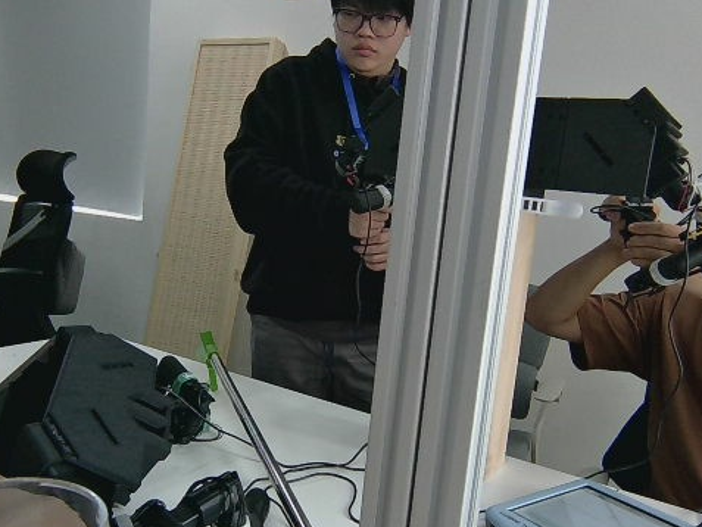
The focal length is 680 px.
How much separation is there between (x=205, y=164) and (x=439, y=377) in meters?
2.546

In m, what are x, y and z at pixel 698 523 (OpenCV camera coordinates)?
(0.463, 0.347, 0.919)

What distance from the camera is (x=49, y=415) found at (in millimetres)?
697

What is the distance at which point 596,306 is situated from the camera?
135.4 cm

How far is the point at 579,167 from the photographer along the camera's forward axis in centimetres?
90.4

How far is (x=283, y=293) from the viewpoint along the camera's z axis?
4.804ft

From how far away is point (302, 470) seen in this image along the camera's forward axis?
96.9 centimetres

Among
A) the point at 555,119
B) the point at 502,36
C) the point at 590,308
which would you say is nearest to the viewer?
the point at 502,36

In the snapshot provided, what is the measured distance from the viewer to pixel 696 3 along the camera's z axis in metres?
2.064

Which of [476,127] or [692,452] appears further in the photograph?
[692,452]

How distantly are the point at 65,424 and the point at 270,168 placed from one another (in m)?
0.769

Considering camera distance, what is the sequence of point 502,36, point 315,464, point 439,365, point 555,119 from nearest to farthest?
point 502,36, point 439,365, point 555,119, point 315,464

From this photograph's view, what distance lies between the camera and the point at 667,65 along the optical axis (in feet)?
6.938

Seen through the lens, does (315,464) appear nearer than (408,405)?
No

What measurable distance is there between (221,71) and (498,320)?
8.587 ft

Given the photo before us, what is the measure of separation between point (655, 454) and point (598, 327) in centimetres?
25.2

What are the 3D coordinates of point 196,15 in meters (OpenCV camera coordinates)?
(-0.668, -1.070, 2.954)

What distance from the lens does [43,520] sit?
0.244 metres

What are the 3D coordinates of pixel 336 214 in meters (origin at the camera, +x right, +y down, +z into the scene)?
(-0.029, -0.095, 1.318)

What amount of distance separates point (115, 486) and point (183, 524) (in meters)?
0.167

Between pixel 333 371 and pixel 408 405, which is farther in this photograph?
pixel 333 371

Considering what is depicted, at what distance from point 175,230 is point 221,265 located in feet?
0.935

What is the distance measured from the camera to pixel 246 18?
2819 mm
